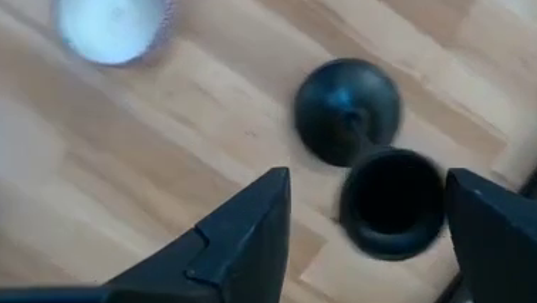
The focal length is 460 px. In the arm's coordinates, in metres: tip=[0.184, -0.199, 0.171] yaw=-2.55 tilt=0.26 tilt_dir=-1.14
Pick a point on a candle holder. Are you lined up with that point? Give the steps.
Candle holder: pixel (347, 105)
Where the gripper would land: (367, 163)
Gap right in the image: about 0.005 m, ignoring height (the point only appears left of the landing spot because of the viewpoint)
Gap up in the image: about -0.001 m
Image right, in the arm's axes = (cos(yaw), sin(yaw)) = (cos(-2.55), sin(-2.55)) = (-0.830, -0.558)
Image up, in the arm's axes = (-sin(yaw), cos(yaw)) = (0.558, -0.830)
Move = gap right * image right + gap up * image up = 0.005 * (-0.830, -0.558) + (-0.001) * (0.558, -0.830) = (-0.005, -0.002) m
Target = tip + move = (0.184, -0.199) + (-0.005, -0.002) = (0.179, -0.201) m
Distance to move = sqrt((-0.005)^2 + (-0.002)^2) = 0.005 m
Lined up (within 0.02 m)? 0.005 < 0.02, so yes
